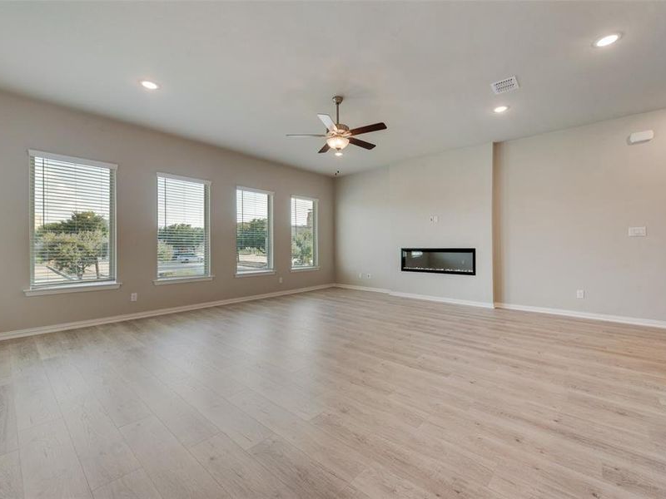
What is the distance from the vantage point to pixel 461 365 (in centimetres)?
276

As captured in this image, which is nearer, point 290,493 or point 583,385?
point 290,493

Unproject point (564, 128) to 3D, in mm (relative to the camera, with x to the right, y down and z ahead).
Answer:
(3725, -1945, 4544)

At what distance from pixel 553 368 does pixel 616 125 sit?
3.95 meters

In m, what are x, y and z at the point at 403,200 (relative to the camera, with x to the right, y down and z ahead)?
(1.60, -1.12, 6.49)

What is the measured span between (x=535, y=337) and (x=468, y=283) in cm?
200

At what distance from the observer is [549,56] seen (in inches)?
109

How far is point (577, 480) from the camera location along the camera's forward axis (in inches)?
55.3

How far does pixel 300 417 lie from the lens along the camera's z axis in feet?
6.43

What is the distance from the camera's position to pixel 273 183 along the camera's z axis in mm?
6513

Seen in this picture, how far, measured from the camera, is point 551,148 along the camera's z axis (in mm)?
4694

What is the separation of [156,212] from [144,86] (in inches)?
80.2

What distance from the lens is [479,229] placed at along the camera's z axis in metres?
5.35

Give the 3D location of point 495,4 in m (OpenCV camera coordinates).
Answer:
(1.25, -1.88, 2.18)

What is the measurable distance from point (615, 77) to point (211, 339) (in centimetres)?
555

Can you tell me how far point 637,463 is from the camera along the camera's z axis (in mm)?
1501

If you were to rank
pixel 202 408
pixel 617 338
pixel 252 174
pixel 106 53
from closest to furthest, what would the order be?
pixel 202 408 < pixel 106 53 < pixel 617 338 < pixel 252 174

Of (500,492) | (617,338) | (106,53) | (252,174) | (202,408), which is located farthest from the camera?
(252,174)

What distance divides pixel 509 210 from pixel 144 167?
6300 mm

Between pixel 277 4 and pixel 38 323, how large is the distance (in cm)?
473

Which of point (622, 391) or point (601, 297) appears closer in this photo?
point (622, 391)

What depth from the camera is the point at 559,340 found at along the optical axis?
3424mm

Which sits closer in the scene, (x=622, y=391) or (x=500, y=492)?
(x=500, y=492)
